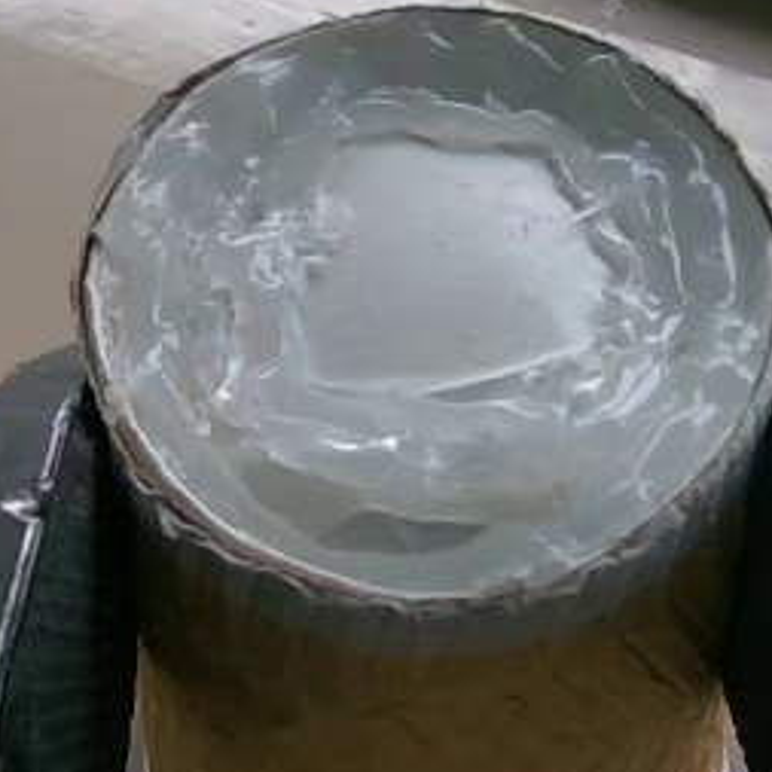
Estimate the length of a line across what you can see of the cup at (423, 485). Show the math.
Real size ≈ 3.8 cm
Edges: (129, 485), (739, 485)
Apparent size = 739 − 129 = 610 px
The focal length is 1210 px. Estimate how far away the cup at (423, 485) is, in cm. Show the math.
Depth = focal length × real size / apparent size = 1210 × 3.8 / 610 = 7.5 cm
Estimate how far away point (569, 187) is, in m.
0.09
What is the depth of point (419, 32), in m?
0.10
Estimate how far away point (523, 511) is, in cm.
7.1
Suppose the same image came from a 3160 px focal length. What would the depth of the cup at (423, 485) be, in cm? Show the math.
Depth = focal length × real size / apparent size = 3160 × 3.8 / 610 = 19.7 cm
